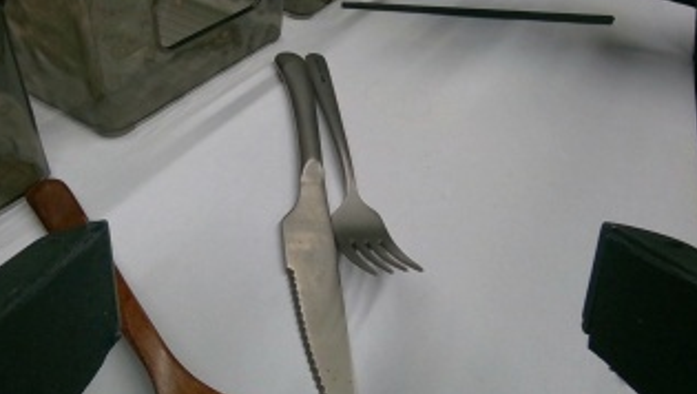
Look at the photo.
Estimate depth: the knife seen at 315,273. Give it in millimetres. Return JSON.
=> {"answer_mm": 183}
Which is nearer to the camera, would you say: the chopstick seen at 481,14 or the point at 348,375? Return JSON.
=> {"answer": "point at 348,375"}
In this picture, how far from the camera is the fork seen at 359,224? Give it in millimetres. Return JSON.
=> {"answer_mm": 206}
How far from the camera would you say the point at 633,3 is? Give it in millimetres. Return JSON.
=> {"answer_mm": 484}
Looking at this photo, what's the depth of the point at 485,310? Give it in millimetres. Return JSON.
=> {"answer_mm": 189}
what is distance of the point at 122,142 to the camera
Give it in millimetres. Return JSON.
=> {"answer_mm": 220}
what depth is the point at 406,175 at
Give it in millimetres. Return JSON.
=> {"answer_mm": 240}
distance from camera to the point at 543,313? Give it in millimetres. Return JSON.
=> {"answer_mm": 194}
